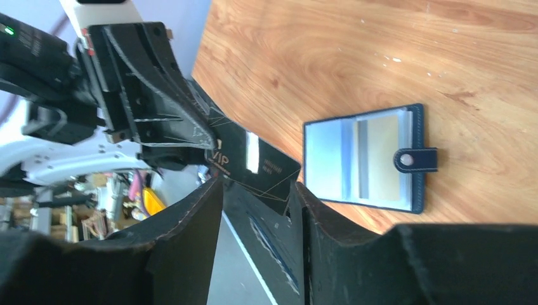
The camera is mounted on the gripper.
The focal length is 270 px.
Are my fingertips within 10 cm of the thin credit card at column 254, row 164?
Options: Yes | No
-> Yes
